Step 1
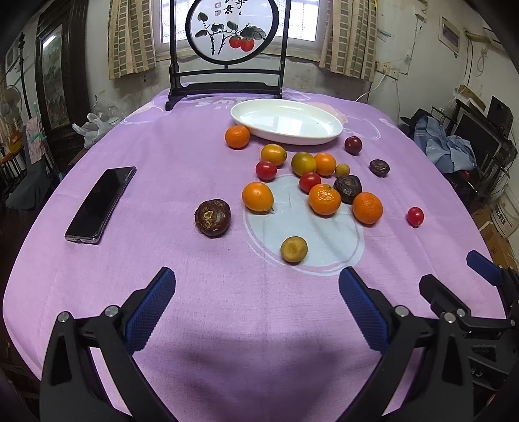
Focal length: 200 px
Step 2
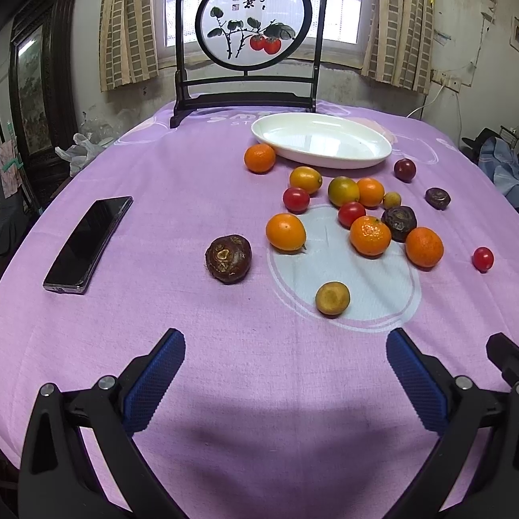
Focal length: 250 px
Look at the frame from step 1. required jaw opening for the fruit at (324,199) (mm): 44
